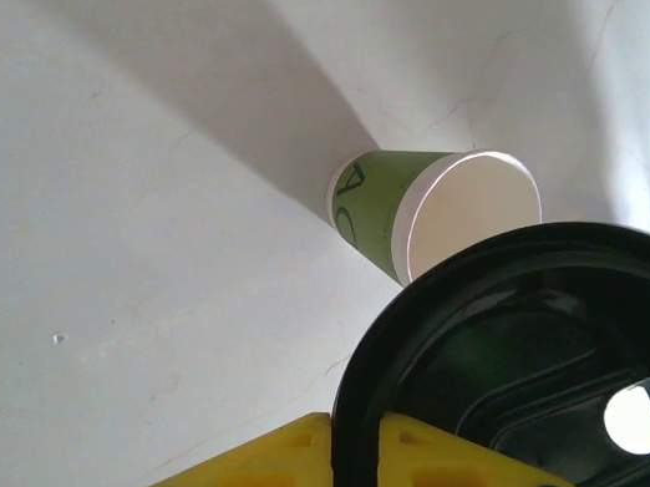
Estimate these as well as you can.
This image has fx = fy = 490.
Q: Depth estimate for point 168,140, please. (in cm) Leave out the unit.
A: 26.9
Q: Check whether point 133,392 lies at a greater depth than point 638,353.
A: Yes.
Q: Estimate, in the real 3D scene, the distance from point 168,140 to point 325,207. (in cm) Leave out the unit.
A: 10.5
Q: Which is nearest the camera out of point 626,9 and point 325,207?
A: point 325,207
